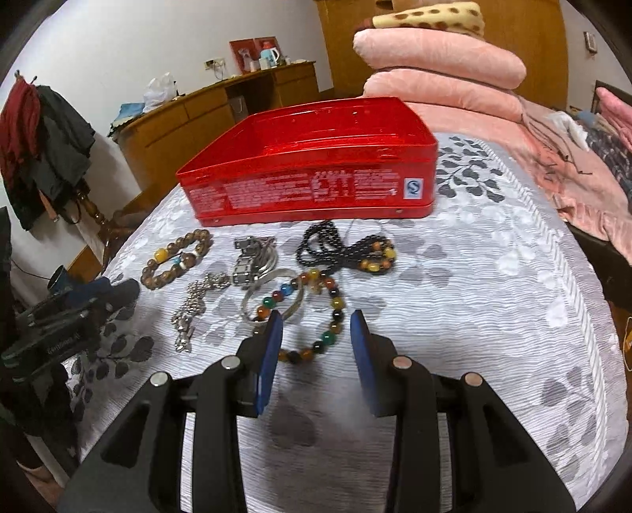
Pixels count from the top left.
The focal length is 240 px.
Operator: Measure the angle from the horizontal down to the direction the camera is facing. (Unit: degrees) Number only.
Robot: 45
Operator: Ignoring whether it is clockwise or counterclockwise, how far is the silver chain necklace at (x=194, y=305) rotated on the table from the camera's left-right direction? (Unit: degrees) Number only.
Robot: 69
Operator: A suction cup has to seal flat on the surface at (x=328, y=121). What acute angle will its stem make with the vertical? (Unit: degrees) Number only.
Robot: 86
